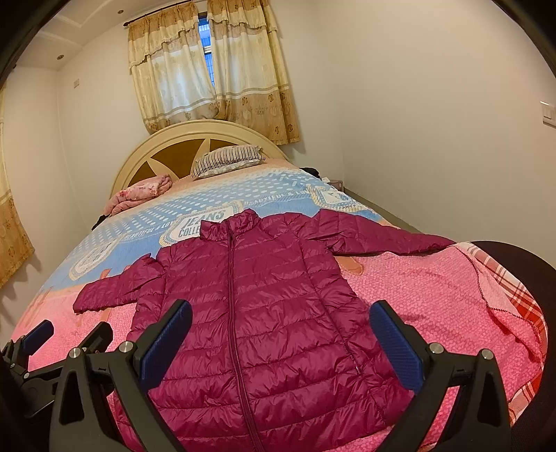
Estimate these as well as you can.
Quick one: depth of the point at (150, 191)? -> Approx. 135.5 cm
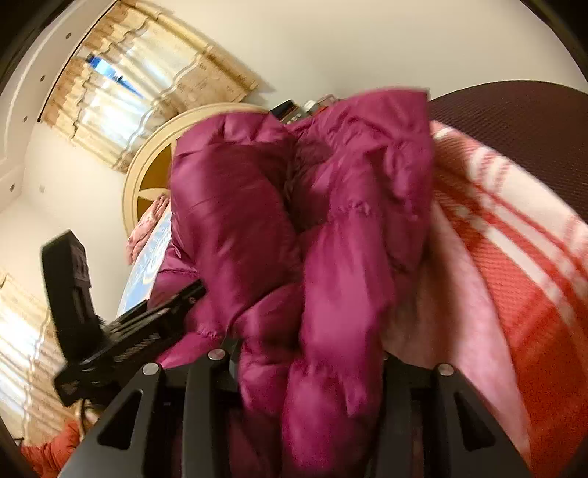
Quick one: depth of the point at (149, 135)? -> Approx. 151.0 cm
